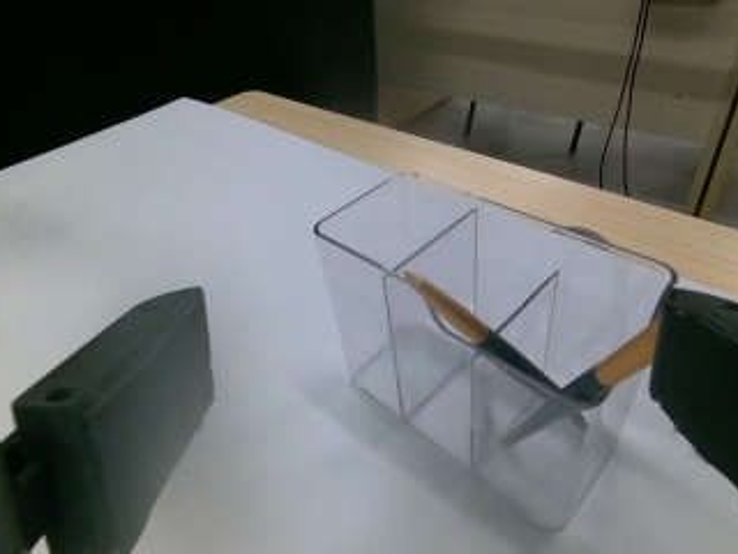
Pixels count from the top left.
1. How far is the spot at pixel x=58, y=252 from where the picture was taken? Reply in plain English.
The distance from the camera to the spot at pixel x=58, y=252 comes out to 0.413 meters.
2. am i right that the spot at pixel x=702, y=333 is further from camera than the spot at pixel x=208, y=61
Nope.
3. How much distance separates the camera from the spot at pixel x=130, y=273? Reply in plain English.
The spot at pixel x=130, y=273 appears at a camera distance of 0.379 meters.
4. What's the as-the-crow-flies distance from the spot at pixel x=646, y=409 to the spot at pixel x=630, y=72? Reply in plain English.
Taking depth into account, the spot at pixel x=646, y=409 and the spot at pixel x=630, y=72 are 1.273 meters apart.
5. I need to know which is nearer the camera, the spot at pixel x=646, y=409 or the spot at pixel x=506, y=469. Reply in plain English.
Of the spot at pixel x=646, y=409 and the spot at pixel x=506, y=469, the lower depth value goes to the spot at pixel x=506, y=469.
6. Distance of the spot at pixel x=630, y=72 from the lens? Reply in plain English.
The camera is separated from the spot at pixel x=630, y=72 by 1.237 meters.
